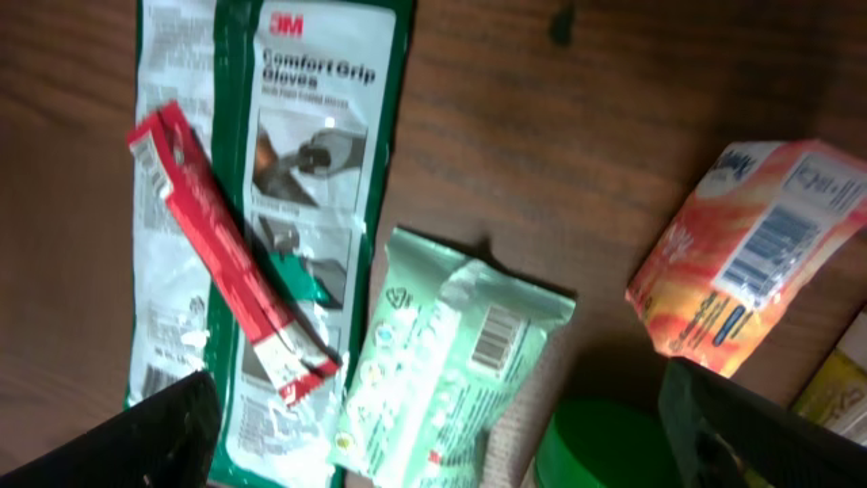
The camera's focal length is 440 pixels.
Would tapping the orange tissue pack from the right move it closer to the middle of the image?
yes

Which way would a fan aimed from the green packet located at [465, 320] at the orange tissue pack push the air, right or left as seen by the camera?
right

